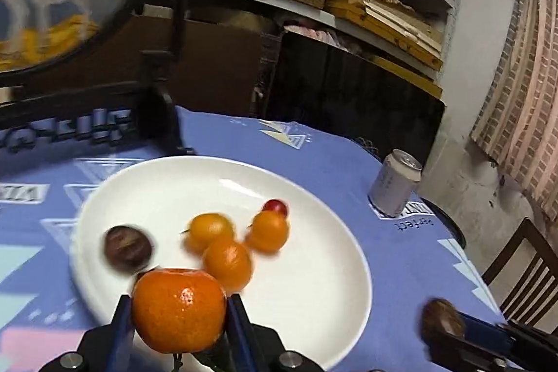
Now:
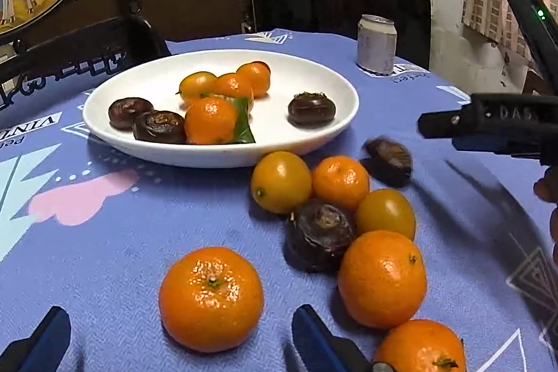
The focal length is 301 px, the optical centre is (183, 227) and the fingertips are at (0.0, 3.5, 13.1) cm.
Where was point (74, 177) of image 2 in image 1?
[52, 318]
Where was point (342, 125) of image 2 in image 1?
[348, 352]
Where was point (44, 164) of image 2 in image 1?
[19, 277]
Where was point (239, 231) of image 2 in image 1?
out of view
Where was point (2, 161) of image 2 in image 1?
out of view
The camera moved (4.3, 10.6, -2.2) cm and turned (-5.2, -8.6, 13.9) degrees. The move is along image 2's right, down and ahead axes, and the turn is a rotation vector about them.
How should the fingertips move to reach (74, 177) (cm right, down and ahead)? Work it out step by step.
In image 1: (52, 318)
Lens distortion: too large to triangulate
Estimated depth ≈ 23.5 cm
Right of the camera ≈ -9.0 cm
Down from the camera ≈ -4.1 cm
Offset = (right, down, depth) - fingertips = (-9.0, -4.1, 23.5) - (0.0, 3.5, 13.1) = (-9.0, -7.6, 10.4) cm
Between the fingers? no
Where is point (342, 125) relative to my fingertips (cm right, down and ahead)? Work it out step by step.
In image 1: (348, 352)
Lens distortion: too large to triangulate
Estimated depth ≈ 17.7 cm
Right of the camera ≈ 10.9 cm
Down from the camera ≈ -7.0 cm
Offset = (right, down, depth) - fingertips = (10.9, -7.0, 17.7) - (0.0, 3.5, 13.1) = (10.9, -10.5, 4.6) cm
Between the fingers? no
